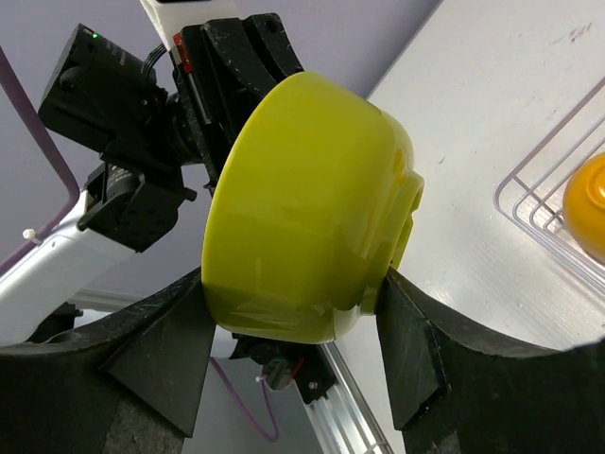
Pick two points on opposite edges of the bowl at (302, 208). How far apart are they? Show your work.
Physical span ≈ 9.1 cm
Edge pixels: (267, 337), (354, 94)
Span in pixels = √((354 − 267)² + (337 − 94)²) = 258 px
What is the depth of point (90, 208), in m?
0.308
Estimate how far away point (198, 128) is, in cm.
21.6
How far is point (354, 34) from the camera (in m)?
0.652
